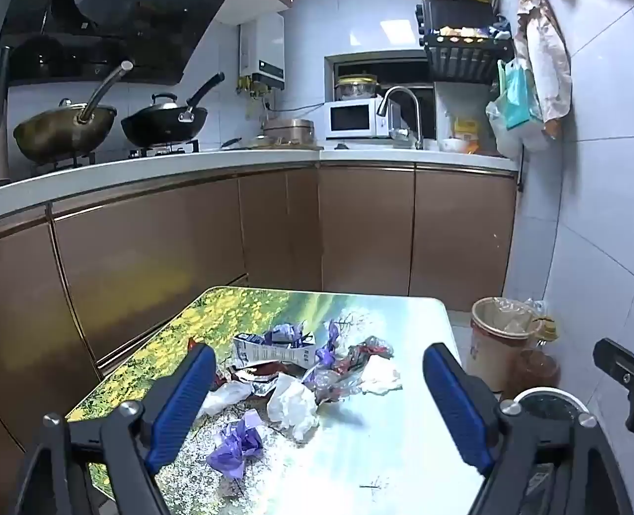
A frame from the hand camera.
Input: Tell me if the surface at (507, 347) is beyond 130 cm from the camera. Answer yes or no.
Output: No
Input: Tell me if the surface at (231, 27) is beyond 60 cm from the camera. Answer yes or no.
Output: Yes
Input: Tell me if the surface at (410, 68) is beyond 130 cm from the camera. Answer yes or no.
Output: Yes
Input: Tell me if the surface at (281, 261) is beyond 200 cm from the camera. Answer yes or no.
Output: No
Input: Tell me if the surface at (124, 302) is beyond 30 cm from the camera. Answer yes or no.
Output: Yes
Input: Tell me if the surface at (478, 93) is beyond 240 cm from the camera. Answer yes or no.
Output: No
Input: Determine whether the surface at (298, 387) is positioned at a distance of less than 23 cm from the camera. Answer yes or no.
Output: No
